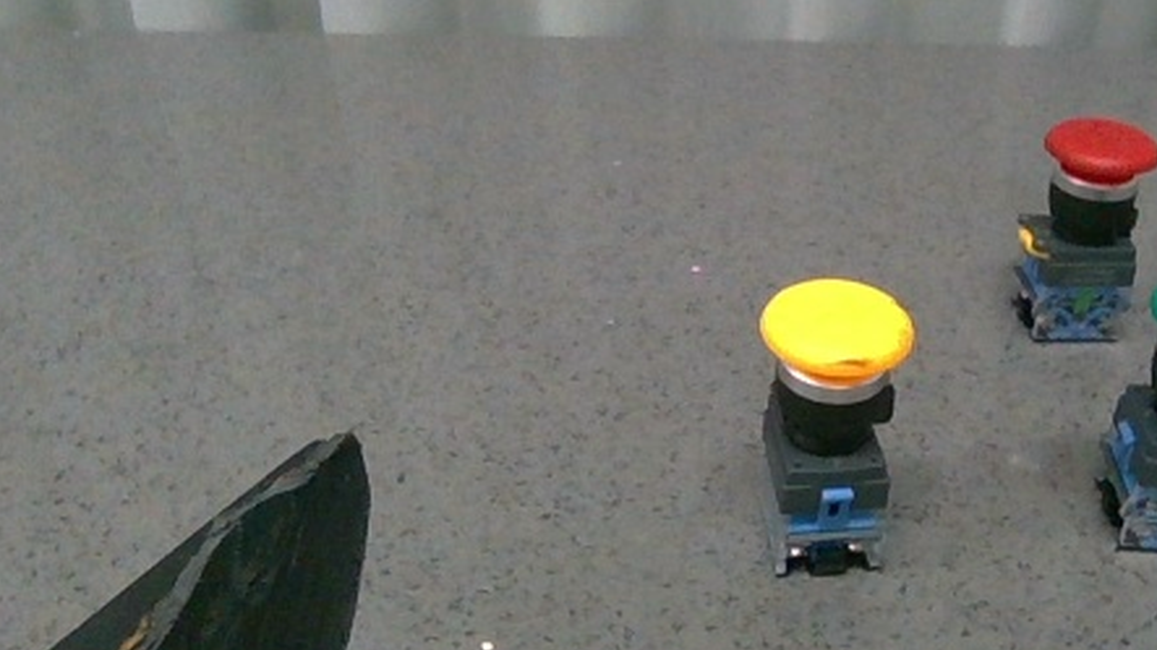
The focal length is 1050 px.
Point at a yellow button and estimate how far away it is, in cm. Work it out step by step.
Position in the image: (837, 330)
Edge pixels: (761, 331), (912, 331)
Apparent span = 912 − 761 = 151 px
True span ≈ 3.8 cm
Depth = focal length × true span ÷ apparent span = 1050 × 3.8 ÷ 151 = 26.4 cm
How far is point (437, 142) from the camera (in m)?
0.540
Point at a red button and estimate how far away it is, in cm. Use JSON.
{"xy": [1106, 152], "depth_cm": 35.4}
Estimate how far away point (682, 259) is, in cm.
43.6
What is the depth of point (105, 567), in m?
0.289
